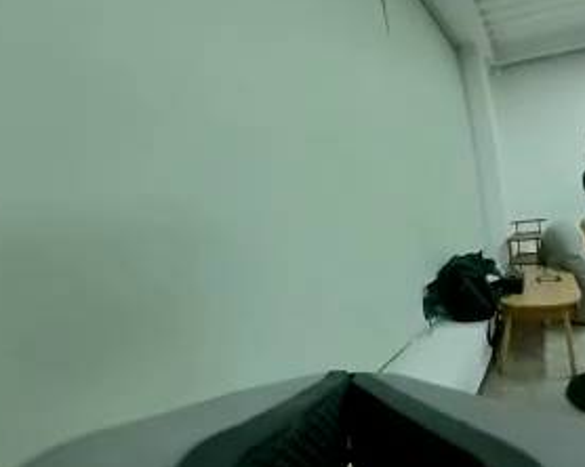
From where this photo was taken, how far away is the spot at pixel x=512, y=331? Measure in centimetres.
Around 202.9 centimetres.
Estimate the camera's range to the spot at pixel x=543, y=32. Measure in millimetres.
Around 2350 millimetres.
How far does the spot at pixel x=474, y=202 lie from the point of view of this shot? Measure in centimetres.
Around 225.8 centimetres.
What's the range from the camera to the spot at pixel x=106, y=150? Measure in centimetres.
Around 43.7 centimetres.
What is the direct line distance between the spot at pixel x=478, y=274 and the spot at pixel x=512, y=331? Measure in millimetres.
Around 1058 millimetres.
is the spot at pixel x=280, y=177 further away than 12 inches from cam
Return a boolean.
True
